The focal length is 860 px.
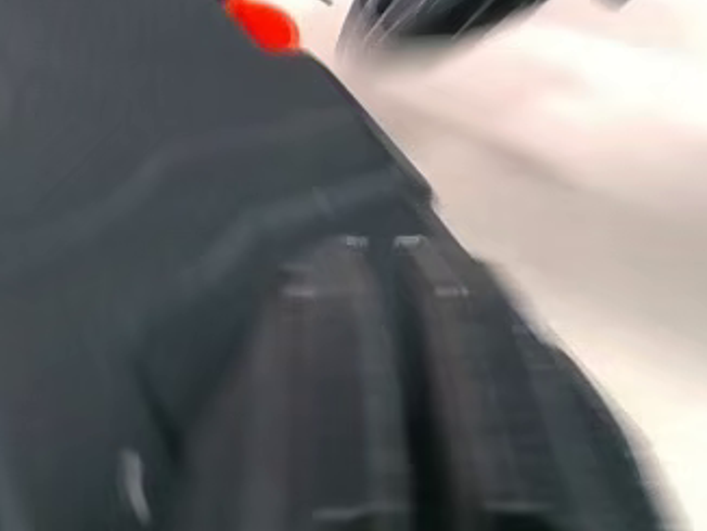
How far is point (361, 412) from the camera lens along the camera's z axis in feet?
0.212

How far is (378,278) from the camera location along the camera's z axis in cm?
8.1

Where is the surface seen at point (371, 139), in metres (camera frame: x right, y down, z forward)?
(0.003, -0.020, 0.133)

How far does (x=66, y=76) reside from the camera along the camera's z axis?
0.128m

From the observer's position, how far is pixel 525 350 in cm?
7.4

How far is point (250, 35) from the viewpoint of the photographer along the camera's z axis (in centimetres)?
14.5

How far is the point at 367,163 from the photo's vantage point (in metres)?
0.130

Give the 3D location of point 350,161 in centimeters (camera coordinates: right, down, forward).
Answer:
(-0.1, -1.6, 12.9)

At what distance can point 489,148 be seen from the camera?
20.4cm

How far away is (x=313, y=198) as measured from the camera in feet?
0.400

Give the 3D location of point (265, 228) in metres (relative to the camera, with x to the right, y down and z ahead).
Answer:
(-0.012, -0.005, 0.116)

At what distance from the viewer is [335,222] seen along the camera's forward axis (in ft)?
0.391
